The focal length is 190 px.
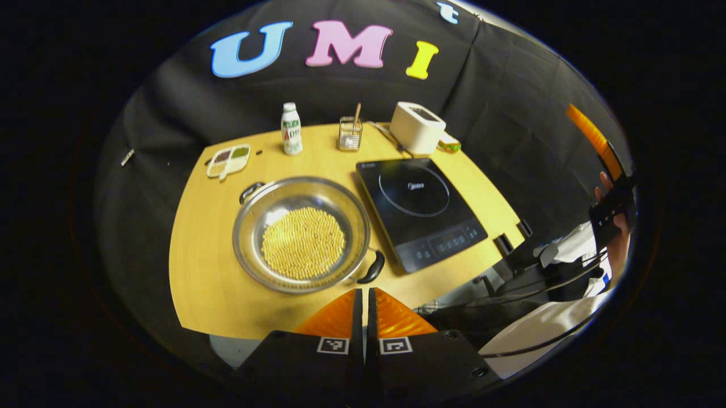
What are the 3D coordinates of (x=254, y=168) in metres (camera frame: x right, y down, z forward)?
(-0.358, -0.150, 0.512)

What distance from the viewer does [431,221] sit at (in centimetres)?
39.6

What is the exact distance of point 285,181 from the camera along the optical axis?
0.363 m

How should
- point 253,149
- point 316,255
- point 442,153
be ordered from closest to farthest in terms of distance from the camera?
1. point 316,255
2. point 253,149
3. point 442,153

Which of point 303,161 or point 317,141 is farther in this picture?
point 317,141

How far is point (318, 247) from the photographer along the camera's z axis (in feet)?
1.158

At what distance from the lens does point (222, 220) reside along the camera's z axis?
0.379m

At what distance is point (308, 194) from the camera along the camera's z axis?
400 mm

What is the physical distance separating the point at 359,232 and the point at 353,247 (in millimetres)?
36

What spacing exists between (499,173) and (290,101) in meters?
1.378

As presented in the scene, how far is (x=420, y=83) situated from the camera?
2.394 ft

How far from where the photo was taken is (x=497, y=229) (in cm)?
46.1

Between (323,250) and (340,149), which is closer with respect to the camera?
(323,250)

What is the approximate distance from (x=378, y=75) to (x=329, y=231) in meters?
0.823

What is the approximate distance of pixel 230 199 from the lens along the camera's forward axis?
0.423 meters

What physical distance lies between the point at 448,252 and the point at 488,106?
1063 millimetres

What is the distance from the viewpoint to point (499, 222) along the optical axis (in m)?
0.482

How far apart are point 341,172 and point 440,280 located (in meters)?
0.435

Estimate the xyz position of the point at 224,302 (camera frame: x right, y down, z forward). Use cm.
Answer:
(-29.3, 23.0, 25.0)

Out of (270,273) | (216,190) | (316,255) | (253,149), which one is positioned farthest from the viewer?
(253,149)

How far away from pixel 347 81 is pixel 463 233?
814mm

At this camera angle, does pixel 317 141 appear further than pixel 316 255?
Yes

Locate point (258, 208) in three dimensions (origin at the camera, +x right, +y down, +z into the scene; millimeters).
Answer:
(-219, 2, 340)
